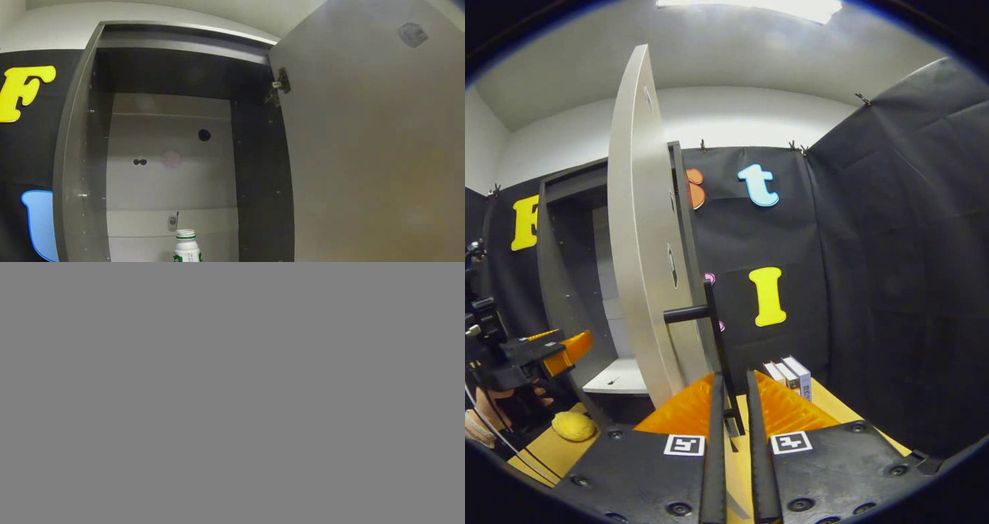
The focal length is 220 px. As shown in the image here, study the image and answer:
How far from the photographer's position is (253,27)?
1.765 metres

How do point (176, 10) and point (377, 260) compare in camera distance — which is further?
point (176, 10)

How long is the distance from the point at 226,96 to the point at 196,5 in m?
1.443

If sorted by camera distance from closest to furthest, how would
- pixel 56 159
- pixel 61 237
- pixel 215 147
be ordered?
pixel 61 237 < pixel 56 159 < pixel 215 147

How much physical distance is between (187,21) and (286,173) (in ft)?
5.003

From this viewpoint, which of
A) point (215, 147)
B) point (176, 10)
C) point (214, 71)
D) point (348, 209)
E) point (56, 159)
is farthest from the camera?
point (176, 10)

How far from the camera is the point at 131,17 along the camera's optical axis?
1184mm

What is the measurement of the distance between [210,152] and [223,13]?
1.672m

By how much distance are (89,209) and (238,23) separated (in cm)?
188.9

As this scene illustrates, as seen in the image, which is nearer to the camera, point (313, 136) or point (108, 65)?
point (313, 136)

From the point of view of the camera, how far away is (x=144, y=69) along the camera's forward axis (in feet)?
1.442

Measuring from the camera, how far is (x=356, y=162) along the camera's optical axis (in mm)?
239

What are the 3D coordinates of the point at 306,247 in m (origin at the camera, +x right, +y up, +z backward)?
(0.128, -0.205, -0.284)

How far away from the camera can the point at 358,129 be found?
0.791 feet

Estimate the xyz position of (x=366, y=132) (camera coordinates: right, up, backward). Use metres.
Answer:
(0.167, 0.006, -0.229)

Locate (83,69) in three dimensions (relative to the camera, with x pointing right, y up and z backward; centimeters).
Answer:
(-21.9, 11.8, -25.9)

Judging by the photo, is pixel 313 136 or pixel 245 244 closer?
pixel 313 136

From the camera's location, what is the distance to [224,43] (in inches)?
16.05

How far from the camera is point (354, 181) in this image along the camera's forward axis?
0.775 feet

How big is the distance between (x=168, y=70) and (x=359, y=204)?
0.462m

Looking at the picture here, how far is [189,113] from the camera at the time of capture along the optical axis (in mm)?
610

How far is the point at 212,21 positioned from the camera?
5.058ft

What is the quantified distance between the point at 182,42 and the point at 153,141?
1.003 ft
